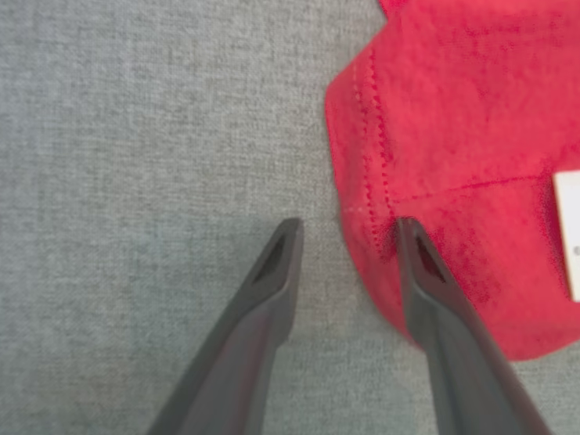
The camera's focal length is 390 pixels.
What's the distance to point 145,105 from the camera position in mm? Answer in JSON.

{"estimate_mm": 104}

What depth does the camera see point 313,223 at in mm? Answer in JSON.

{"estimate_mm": 109}

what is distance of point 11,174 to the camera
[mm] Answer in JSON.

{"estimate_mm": 104}

